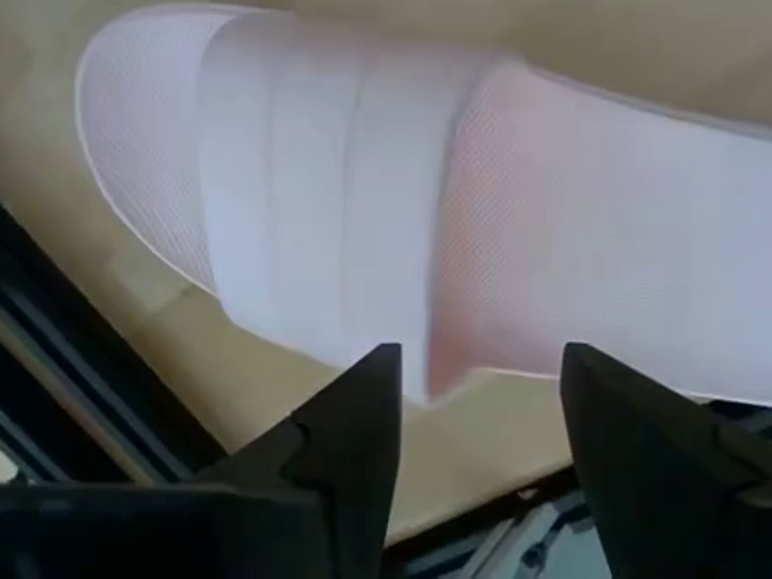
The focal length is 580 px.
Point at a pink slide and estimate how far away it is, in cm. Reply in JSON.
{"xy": [404, 192], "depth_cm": 13.4}
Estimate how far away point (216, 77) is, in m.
0.14
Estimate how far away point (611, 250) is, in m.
0.16
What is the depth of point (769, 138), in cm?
13.8
